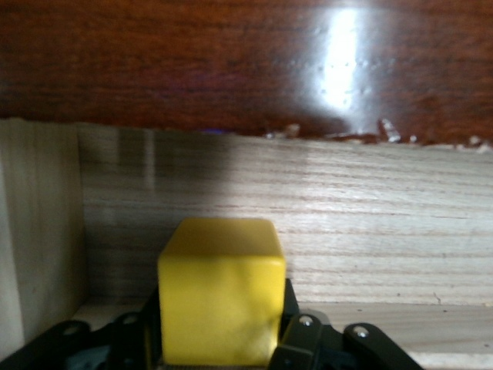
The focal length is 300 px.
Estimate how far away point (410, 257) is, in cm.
16.6
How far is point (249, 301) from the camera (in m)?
0.116
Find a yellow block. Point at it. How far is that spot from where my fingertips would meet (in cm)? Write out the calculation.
Where the fingertips would meet: at (228, 294), depth ≈ 16.4 cm
Yellow block: at (221, 266), depth ≈ 11.3 cm
Forward = object depth − fingertip depth = 11.3 − 16.4 = -5.1 cm
Right of the fingertips ≈ 0.1 cm
Down from the fingertips ≈ -2.9 cm
Distance = √(forward² + right² + down²) = √((-5.1)² + 0.1² + (-2.9)²) = 5.9 cm
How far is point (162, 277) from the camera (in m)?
0.113
